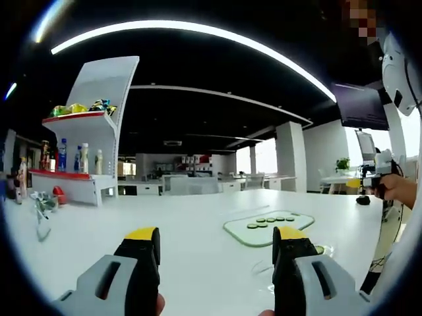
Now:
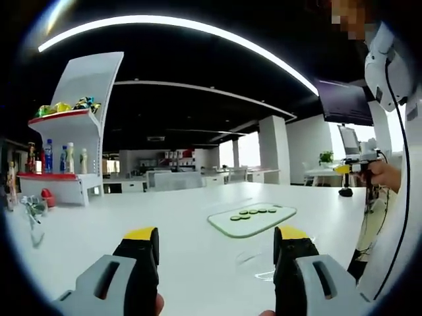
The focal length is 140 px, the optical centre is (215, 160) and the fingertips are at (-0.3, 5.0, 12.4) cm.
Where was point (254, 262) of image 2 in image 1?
[270, 273]
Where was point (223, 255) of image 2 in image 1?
[237, 265]
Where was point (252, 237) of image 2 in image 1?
[269, 247]
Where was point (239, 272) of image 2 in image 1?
[252, 281]
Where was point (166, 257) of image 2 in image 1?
[176, 263]
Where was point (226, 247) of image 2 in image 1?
[241, 255]
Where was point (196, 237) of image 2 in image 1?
[210, 244]
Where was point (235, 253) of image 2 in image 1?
[250, 263]
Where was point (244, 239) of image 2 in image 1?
[261, 249]
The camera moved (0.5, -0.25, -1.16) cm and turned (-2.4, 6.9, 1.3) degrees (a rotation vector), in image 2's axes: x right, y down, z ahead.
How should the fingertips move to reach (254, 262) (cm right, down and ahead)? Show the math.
Same point in image 1: (270, 273)
Lens distortion: too large to triangulate
Estimated depth ~ 19.6 cm
Right of the camera ~ 7.1 cm
Down from the camera ~ 18.5 cm
Offset = (right, down, depth) - fingertips = (7.1, 18.5, 19.6) - (-0.3, 5.0, 12.4) = (7.4, 13.5, 7.2) cm
Would closing now pinch that exact spot? no
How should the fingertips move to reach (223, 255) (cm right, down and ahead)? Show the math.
Same point in image 1: (237, 265)
Lens distortion: too large to triangulate
Estimated depth ~ 23.1 cm
Right of the camera ~ 1.6 cm
Down from the camera ~ 19.1 cm
Offset = (right, down, depth) - fingertips = (1.6, 19.1, 23.1) - (-0.3, 5.0, 12.4) = (1.9, 14.1, 10.7) cm
Would closing now pinch that exact spot? no
